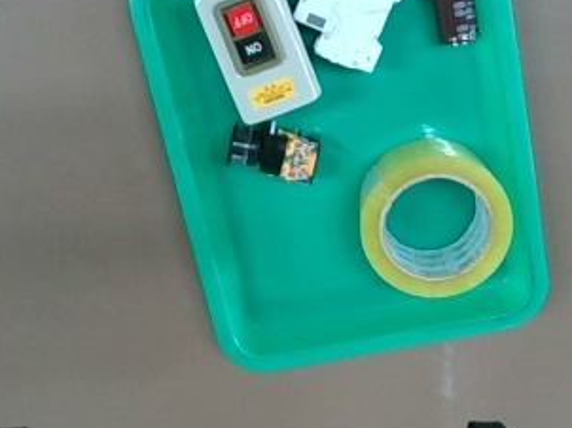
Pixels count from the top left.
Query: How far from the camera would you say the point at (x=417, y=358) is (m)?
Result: 0.625
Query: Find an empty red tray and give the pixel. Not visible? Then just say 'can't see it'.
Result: can't see it
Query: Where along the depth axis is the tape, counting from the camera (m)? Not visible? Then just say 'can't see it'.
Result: 0.538
